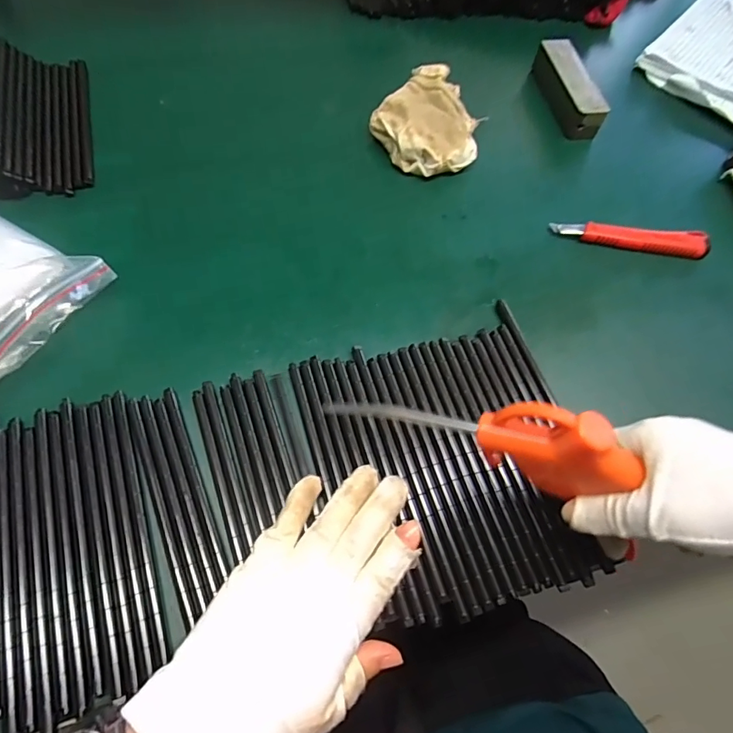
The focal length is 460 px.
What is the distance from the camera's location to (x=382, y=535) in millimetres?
269

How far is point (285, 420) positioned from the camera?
12.25 inches

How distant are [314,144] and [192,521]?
0.383m

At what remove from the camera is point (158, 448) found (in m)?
0.298

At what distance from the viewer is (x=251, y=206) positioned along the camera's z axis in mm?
409

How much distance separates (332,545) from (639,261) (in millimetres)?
358

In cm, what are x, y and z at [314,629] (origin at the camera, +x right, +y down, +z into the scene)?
(-2.6, 13.4, 23.4)

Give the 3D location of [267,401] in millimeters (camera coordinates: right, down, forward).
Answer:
(-68, 24, 317)

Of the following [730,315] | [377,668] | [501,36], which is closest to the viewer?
[377,668]

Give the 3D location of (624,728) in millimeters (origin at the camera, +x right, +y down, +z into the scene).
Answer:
(224, 313, 399)

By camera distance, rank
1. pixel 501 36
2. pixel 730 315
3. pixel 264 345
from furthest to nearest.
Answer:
pixel 501 36 > pixel 730 315 > pixel 264 345

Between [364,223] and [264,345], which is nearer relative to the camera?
[264,345]

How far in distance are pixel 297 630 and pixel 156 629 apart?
8.3cm

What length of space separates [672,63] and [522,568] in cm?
58.8

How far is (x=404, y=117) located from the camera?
41.9cm

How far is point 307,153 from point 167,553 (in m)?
0.379

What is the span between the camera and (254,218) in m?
0.402

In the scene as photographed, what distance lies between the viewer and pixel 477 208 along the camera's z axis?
0.425 metres

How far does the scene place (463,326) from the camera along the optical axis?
1.181 feet

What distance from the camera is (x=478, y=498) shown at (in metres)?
0.294

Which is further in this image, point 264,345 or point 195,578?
point 264,345

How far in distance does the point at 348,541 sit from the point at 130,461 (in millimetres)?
148

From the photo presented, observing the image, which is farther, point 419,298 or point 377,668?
point 419,298
